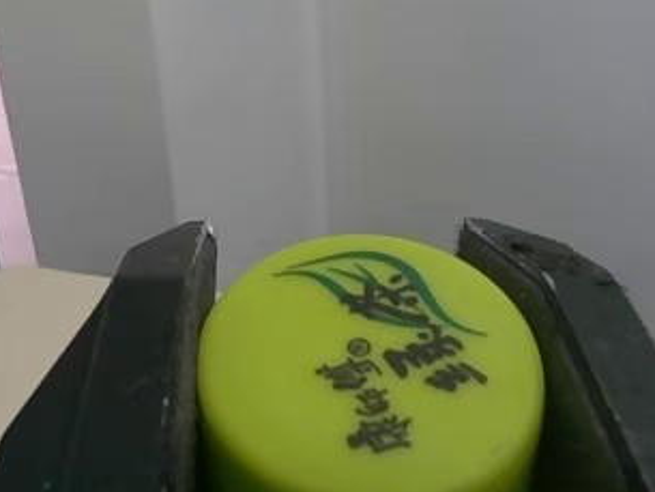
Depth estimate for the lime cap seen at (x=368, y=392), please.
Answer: 7.2 cm
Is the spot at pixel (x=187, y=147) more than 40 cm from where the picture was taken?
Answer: Yes
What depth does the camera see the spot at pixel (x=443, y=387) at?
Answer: 7.3 cm
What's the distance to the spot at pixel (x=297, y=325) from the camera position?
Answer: 7.8 cm
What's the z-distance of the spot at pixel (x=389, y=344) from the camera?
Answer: 7.6 cm
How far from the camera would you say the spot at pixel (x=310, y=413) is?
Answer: 7.0 cm
